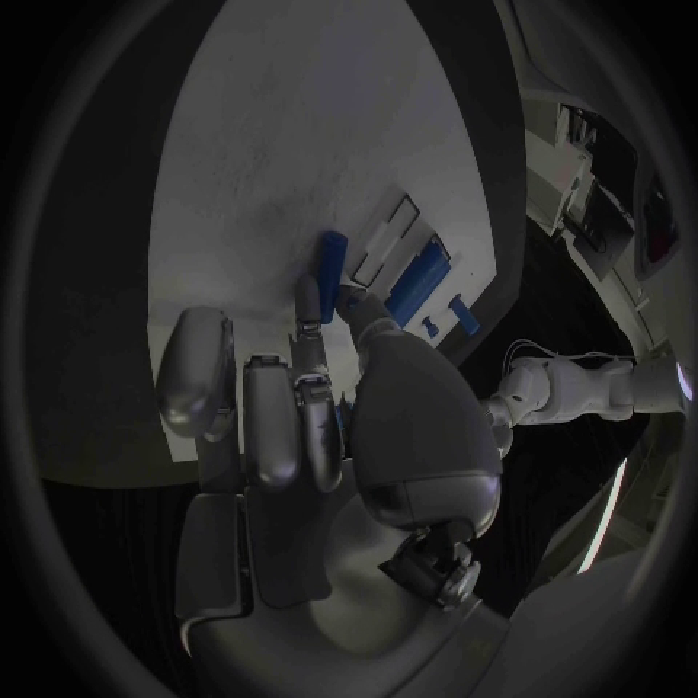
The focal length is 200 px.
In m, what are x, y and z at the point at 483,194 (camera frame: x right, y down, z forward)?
(0.134, -0.119, 0.138)

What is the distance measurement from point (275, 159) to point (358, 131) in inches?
1.69

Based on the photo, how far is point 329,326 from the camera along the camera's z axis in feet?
0.544

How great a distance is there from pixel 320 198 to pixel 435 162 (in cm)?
8.3

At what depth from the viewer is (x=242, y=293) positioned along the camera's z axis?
0.351 feet

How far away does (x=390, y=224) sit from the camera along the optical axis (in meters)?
0.110

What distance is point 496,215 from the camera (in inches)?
6.64

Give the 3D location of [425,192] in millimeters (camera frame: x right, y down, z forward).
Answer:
(57, -88, 115)

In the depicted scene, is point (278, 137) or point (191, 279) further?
point (191, 279)

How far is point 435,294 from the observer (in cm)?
19.9

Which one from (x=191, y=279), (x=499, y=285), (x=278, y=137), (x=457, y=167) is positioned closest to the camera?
(x=278, y=137)

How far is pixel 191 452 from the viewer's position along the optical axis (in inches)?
7.69

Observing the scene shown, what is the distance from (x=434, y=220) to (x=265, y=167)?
127mm

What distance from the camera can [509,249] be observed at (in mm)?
240

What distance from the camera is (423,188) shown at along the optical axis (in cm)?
11.2

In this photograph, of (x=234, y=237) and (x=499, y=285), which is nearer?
(x=234, y=237)

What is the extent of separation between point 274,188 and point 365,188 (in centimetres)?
5.2

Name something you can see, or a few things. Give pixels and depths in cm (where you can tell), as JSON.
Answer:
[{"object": "blue block", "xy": [415, 284], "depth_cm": 13.4}, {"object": "board", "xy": [291, 131]}]
